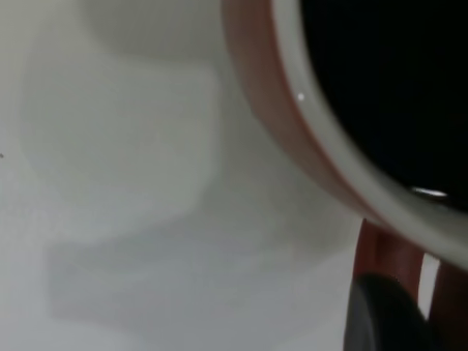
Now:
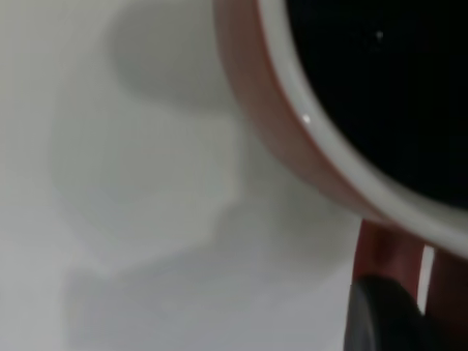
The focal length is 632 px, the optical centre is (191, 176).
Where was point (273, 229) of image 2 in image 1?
out of view
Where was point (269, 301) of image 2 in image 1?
out of view
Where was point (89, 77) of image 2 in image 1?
out of view
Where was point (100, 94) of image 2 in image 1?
out of view
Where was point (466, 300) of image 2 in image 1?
on the gripper
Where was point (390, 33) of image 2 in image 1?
out of view
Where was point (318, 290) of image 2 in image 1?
out of view
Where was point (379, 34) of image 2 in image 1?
out of view
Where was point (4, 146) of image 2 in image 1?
out of view
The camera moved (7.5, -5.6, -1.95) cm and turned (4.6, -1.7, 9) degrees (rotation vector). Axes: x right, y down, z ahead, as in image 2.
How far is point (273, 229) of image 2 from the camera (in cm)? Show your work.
Match in image 1: out of view, so can't triangulate
Depth by eye ≈ 18.8 cm
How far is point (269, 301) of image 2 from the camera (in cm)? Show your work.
Match in image 1: out of view, so can't triangulate
Depth by eye ≈ 19.1 cm
